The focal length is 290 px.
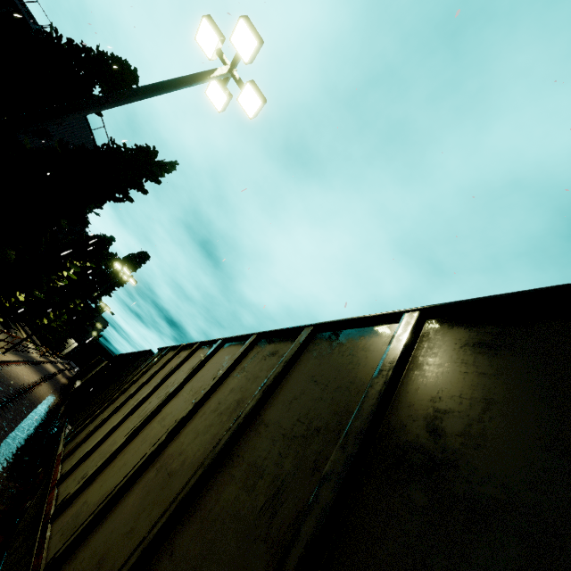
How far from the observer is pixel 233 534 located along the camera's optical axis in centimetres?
155

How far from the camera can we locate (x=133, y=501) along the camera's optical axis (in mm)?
2475

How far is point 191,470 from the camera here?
7.58 ft

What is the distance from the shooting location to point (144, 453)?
3166 millimetres

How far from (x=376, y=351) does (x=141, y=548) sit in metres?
1.98

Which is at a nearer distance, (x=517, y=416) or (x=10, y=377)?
(x=517, y=416)

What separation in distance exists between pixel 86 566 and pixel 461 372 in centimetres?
299

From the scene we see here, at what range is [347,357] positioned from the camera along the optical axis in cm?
224

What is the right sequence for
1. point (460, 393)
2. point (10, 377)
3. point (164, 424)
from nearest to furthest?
point (460, 393)
point (164, 424)
point (10, 377)

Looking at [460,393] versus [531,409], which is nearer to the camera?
[531,409]

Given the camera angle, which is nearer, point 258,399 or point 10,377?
point 258,399

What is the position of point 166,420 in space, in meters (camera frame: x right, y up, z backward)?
(-1.49, -1.69, -3.56)

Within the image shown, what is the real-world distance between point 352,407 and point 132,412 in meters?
4.44

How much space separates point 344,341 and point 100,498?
2995 millimetres

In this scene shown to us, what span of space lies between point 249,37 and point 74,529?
9341mm

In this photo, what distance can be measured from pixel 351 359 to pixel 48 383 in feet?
105

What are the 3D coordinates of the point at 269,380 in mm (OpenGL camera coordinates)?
(-139, -849, -2551)

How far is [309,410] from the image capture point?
2002 millimetres

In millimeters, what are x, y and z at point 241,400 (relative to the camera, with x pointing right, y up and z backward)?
(-428, -1111, -2766)

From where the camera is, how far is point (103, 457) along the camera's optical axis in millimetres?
3904

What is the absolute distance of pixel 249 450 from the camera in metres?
2.06

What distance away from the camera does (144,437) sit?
356 centimetres

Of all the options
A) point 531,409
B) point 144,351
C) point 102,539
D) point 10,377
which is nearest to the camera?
point 531,409
